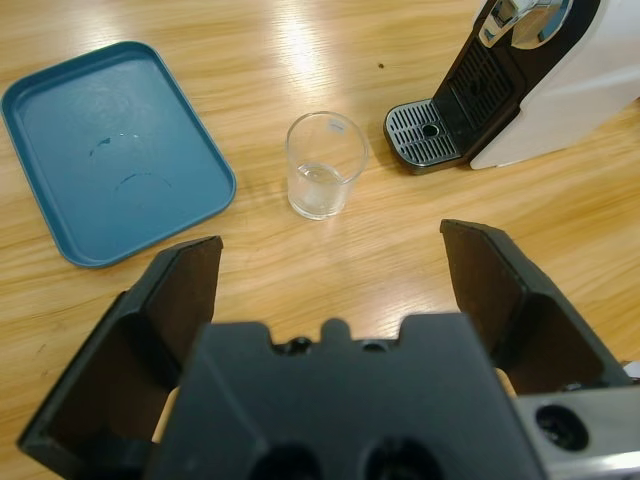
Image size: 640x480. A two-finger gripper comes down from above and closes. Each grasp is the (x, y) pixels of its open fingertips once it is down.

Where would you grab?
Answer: [[277, 149], [370, 175]]

